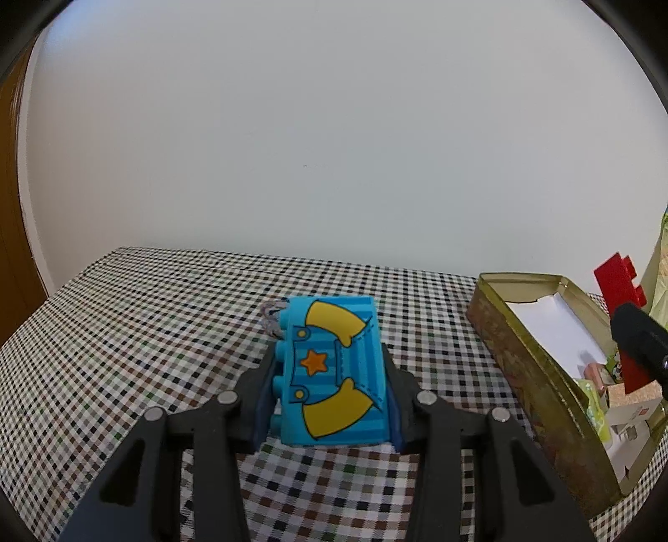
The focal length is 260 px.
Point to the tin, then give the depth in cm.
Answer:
[526, 358], 15.9 cm

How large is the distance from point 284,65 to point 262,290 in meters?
0.311

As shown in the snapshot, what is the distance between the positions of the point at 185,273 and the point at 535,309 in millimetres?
493

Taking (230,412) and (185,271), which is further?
(185,271)

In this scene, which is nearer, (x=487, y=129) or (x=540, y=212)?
(x=487, y=129)

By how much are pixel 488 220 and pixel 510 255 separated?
72mm

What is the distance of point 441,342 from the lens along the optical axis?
230 millimetres

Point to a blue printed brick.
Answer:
(334,371)

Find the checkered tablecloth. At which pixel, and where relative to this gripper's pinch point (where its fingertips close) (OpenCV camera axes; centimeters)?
(145, 334), offset (-19.6, 1.9, 8.9)

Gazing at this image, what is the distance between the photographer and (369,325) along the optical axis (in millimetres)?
107

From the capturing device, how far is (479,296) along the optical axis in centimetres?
23.9

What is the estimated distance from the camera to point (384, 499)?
0.109 meters

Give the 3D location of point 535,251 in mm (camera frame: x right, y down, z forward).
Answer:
(329, -52, 312)

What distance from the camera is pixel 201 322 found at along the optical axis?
0.245m

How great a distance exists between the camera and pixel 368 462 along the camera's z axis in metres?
0.133

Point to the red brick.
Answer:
[620,287]

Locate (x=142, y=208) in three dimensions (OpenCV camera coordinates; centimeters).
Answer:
(-37.9, -15.2, 40.1)

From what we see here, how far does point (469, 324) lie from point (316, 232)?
242 mm

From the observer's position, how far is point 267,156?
0.327 metres

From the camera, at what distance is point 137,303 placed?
26.4cm

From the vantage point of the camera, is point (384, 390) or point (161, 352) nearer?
point (384, 390)
